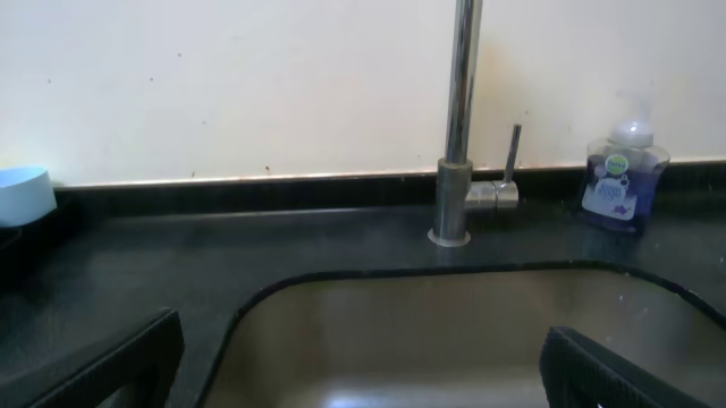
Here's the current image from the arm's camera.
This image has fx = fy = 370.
Put a dot at the midpoint of the purple soap bottle at pixel (618, 180) and the faucet at pixel (458, 113): is the faucet at pixel (458, 113) to the dot's right or left?
1. right 2. left
=> 2. left
If a reach ended at the purple soap bottle at pixel (618, 180) instead of the faucet at pixel (458, 113), which way must the arm go to fix it, right or left?
1. left 2. right
=> 1. left
